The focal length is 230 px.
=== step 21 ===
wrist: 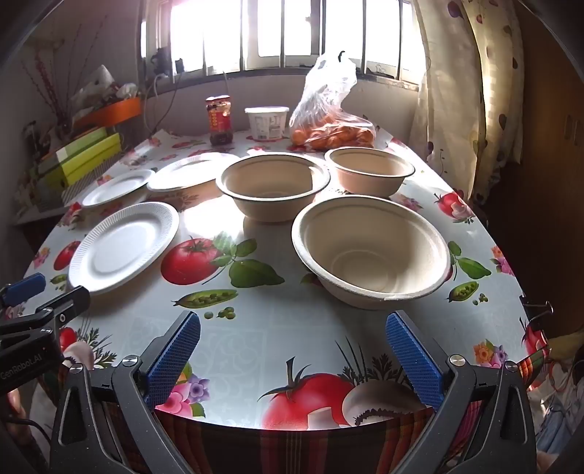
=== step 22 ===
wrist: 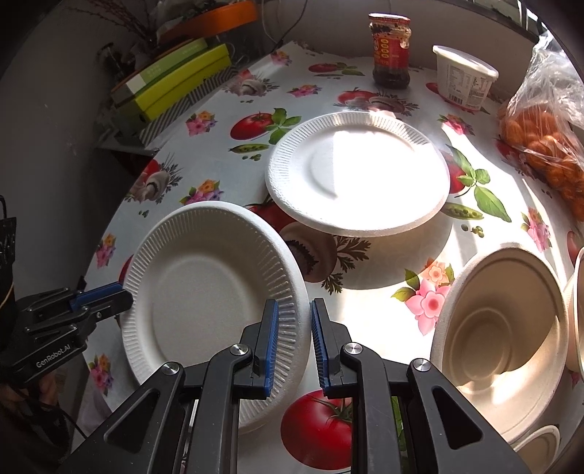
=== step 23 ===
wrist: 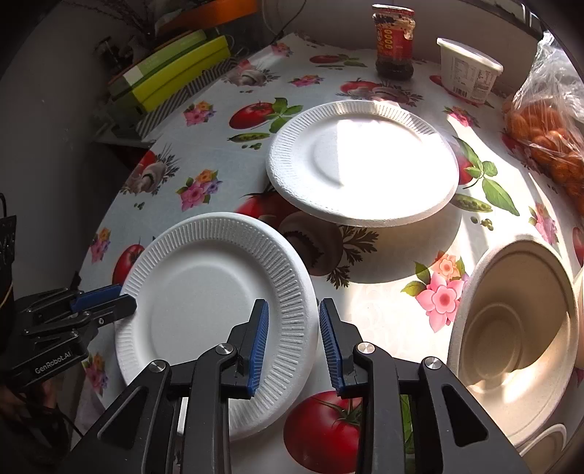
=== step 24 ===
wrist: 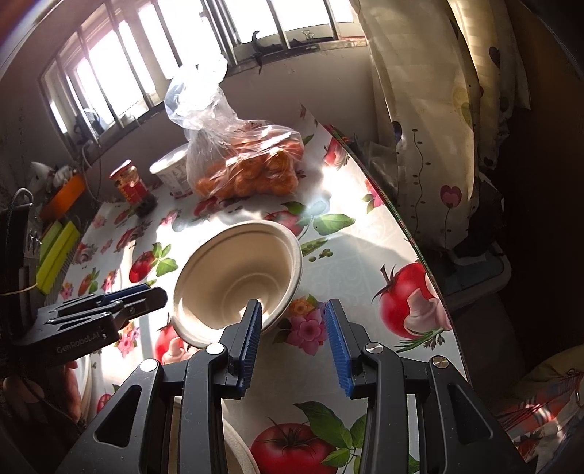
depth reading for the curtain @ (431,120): 27.2 centimeters.
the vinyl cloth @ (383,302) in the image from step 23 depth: 13.6 centimeters.
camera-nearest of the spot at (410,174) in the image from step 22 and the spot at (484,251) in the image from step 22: The spot at (484,251) in the image from step 22.
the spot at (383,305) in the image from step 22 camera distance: 14.6 centimeters.
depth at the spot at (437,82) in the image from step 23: 24.7 centimeters.
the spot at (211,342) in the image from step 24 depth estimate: 14.8 centimeters.
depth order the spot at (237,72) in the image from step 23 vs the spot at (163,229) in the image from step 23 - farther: The spot at (237,72) in the image from step 23.
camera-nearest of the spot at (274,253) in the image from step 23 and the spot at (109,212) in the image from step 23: The spot at (274,253) in the image from step 23.
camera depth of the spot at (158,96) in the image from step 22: 33.1 centimeters.
